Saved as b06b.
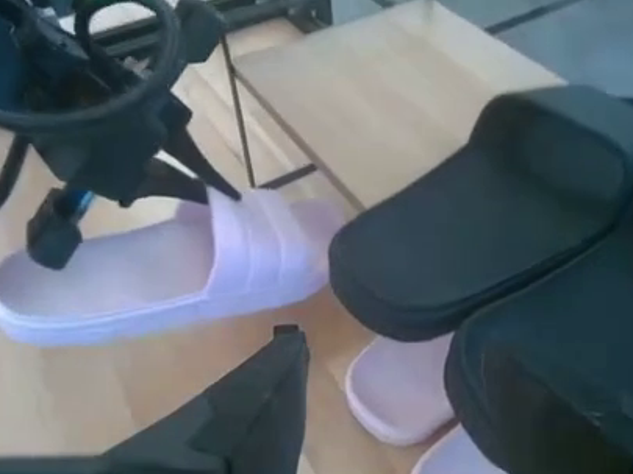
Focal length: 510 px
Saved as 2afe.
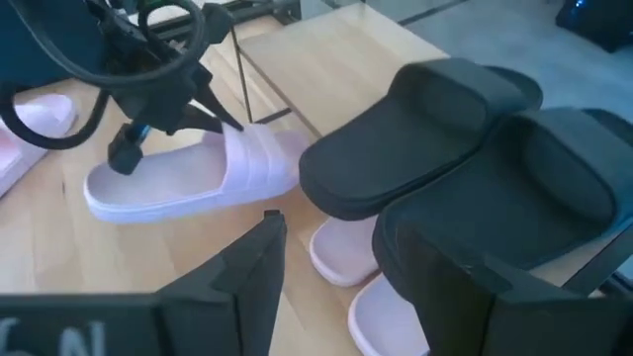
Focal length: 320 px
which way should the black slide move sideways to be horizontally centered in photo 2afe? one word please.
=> left
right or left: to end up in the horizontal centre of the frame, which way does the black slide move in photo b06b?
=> left
